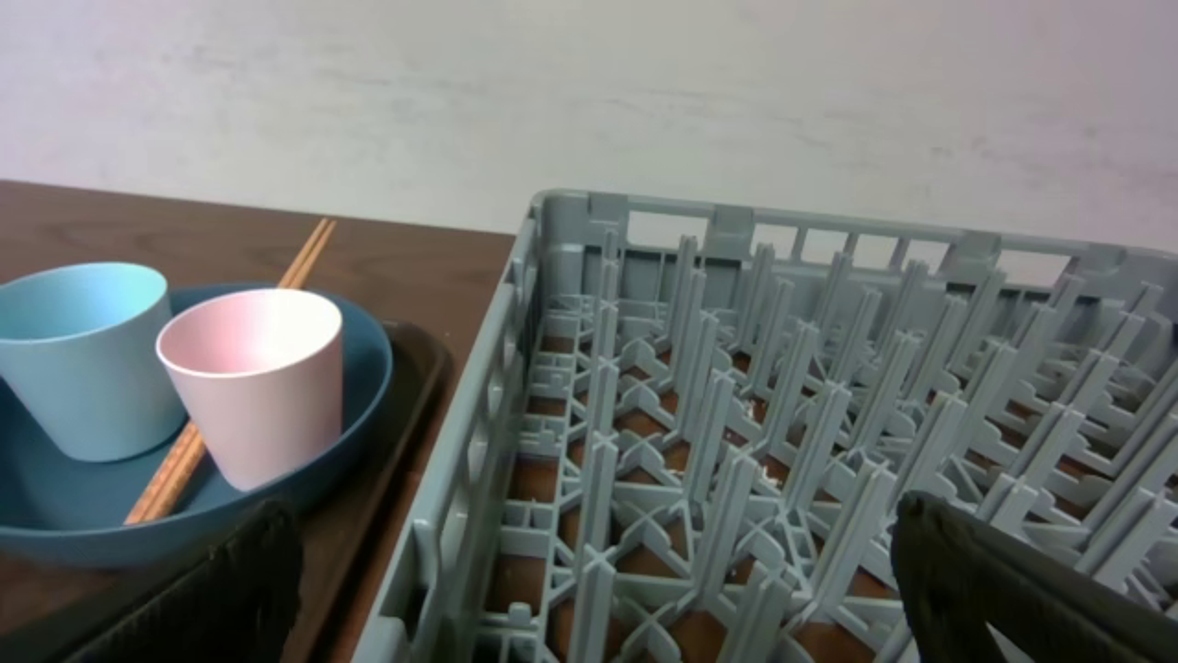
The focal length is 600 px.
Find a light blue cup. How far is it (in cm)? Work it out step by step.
Location: (83, 312)
Endpoints: (74, 265), (102, 460)
Size in pixels = √((102 - 74)² + (460 - 265)²) = 197 px
Physical size ≈ 10.2 cm
Distance = focal length · physical size / size in pixels = 600 · 10.2 / 197 = 31.1 cm
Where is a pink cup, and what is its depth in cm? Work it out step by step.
Location: (251, 348)
Endpoints: (230, 295), (311, 458)
Size in pixels = √((311 - 230)² + (458 - 295)²) = 182 px
Physical size ≈ 9.2 cm
Distance = focal length · physical size / size in pixels = 600 · 9.2 / 182 = 30.3 cm
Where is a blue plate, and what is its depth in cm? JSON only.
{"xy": [67, 498], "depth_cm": 28.5}
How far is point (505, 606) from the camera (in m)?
0.258
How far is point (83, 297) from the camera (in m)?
0.310
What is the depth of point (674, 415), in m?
0.373
